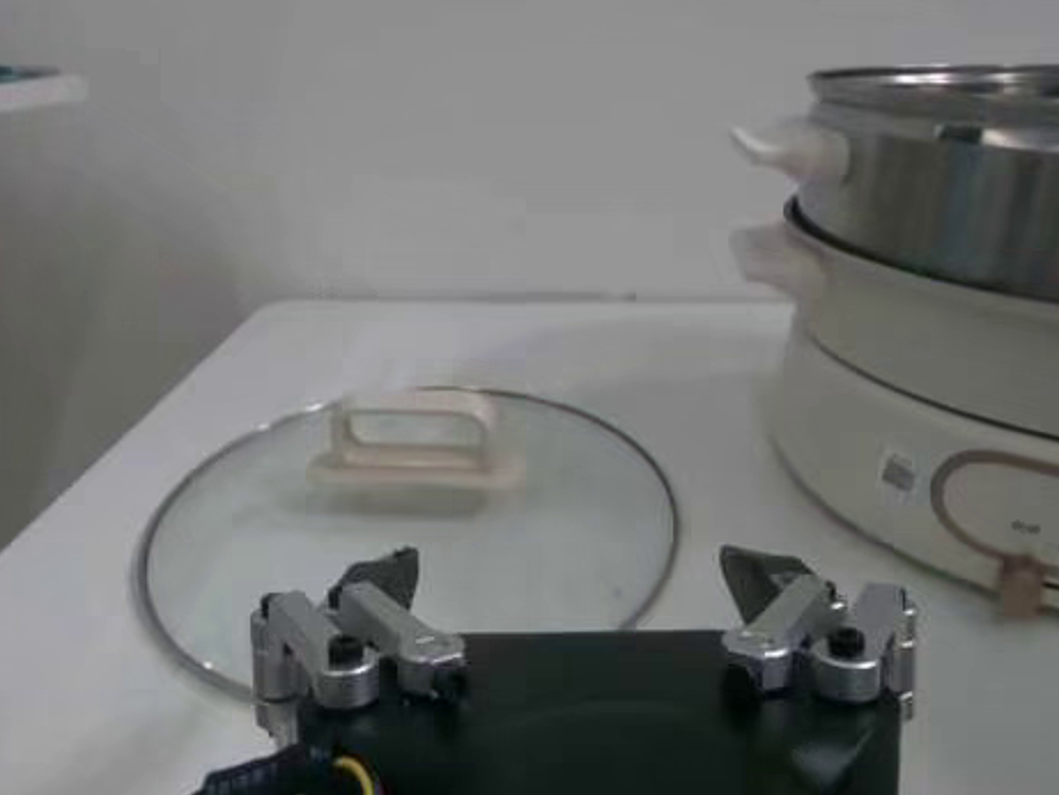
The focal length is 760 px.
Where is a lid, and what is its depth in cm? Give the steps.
Location: (488, 479)
Edge pixels: (136, 578), (664, 479)
Size in the image = √((664 − 136)² + (578 − 479)²) = 537 px
Real size ≈ 28.3 cm
Distance from the camera = focal length × real size / size in the image = 760 × 28.3 / 537 = 40.1 cm
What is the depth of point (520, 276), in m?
0.73
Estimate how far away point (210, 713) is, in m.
0.30
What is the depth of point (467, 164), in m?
0.68
